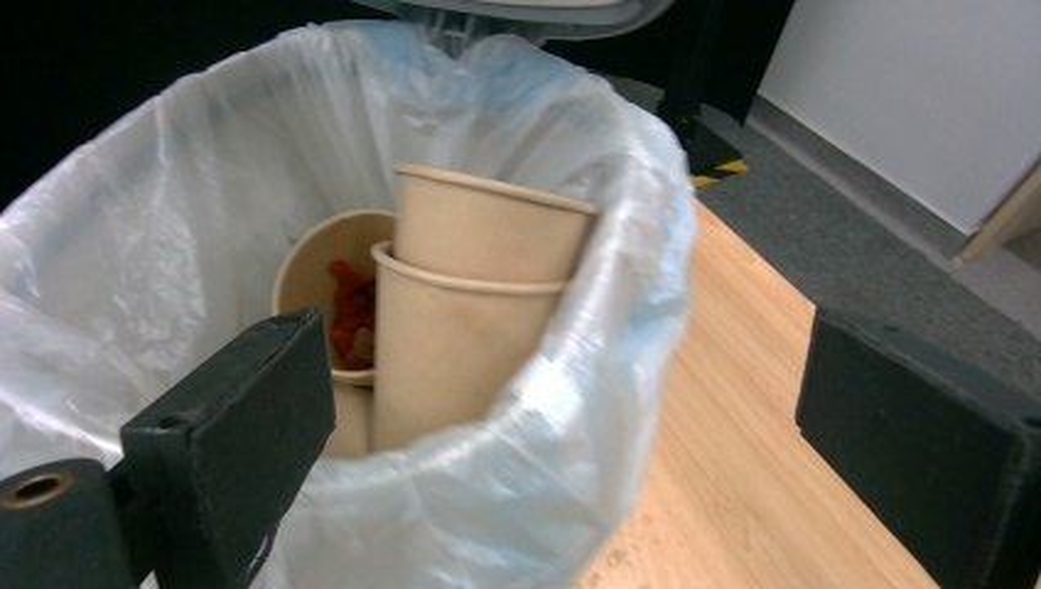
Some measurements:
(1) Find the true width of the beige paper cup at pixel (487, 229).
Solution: 3.0 centimetres
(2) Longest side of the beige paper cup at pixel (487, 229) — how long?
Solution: 5.9 centimetres
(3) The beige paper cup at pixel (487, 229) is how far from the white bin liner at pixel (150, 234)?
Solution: 13.3 centimetres
